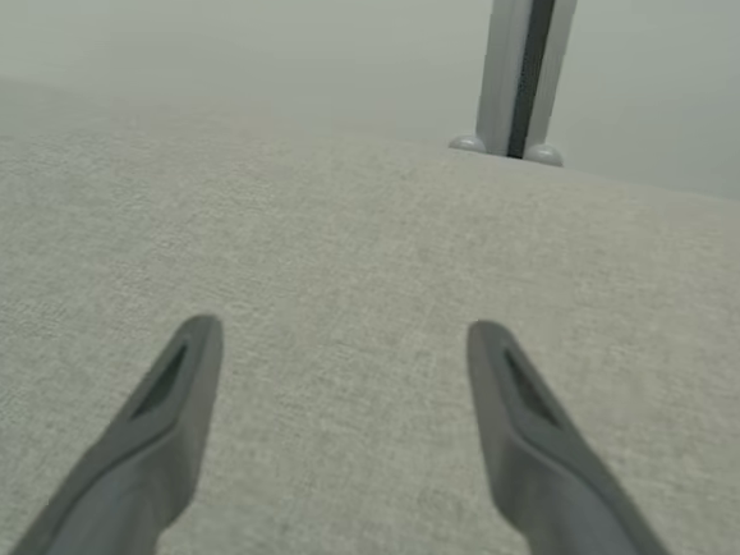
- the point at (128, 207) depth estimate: 0.283 meters
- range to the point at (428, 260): 0.253 meters
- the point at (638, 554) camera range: 0.066 meters
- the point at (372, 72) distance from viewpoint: 0.651 meters
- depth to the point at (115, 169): 0.317 meters
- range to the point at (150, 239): 0.261 meters
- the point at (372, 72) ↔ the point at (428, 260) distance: 0.447 meters
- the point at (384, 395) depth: 0.192 meters
